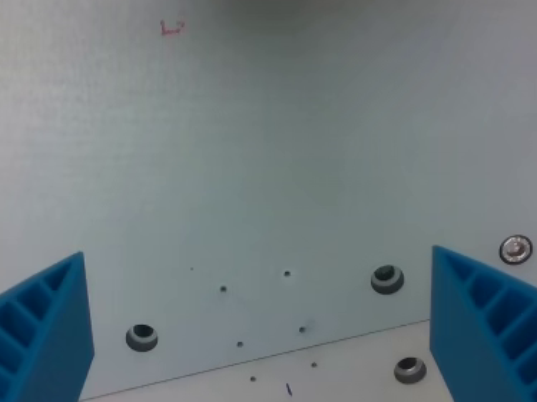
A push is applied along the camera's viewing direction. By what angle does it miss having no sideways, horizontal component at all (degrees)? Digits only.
23
